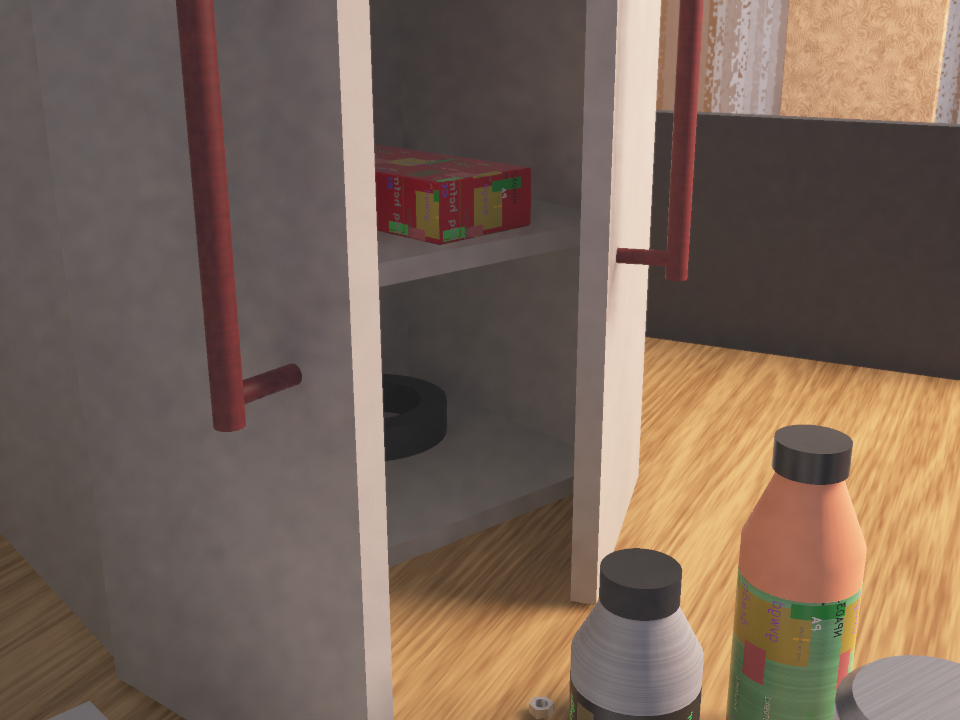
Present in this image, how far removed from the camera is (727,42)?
161.58 inches

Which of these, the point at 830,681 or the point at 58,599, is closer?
the point at 830,681

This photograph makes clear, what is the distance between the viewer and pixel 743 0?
160.99 inches

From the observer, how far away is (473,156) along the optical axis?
78.3cm

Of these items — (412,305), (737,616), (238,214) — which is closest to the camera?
(238,214)

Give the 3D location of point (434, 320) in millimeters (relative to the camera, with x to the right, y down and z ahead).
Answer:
(-36, -31, 861)

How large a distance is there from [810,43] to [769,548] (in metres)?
1.356

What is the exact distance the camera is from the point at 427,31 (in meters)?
0.793

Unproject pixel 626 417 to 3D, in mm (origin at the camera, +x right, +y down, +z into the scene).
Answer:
(87, 34, 650)

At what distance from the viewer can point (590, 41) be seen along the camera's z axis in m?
0.498

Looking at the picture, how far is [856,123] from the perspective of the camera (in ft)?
2.968

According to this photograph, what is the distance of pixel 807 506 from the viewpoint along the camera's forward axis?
0.428 meters

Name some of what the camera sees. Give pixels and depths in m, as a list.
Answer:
- bottle (797, 583): 0.429 m

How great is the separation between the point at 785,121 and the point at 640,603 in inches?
25.29

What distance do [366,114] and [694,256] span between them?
2.266 ft

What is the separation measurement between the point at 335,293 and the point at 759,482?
456 mm

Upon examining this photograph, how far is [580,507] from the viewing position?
1.880 ft

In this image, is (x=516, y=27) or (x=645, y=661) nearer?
(x=645, y=661)
